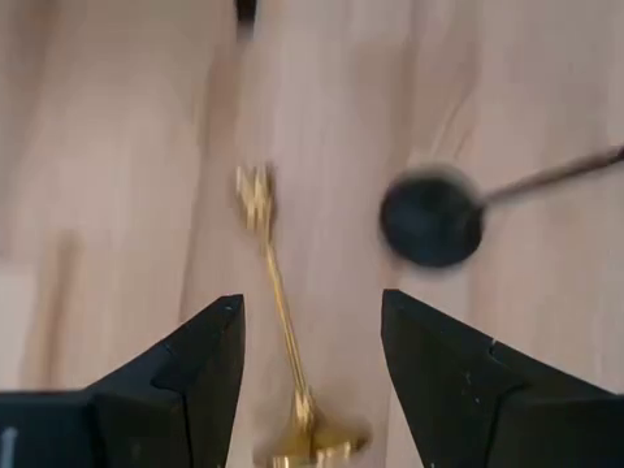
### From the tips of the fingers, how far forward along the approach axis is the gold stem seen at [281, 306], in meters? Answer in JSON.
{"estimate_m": 0.143}

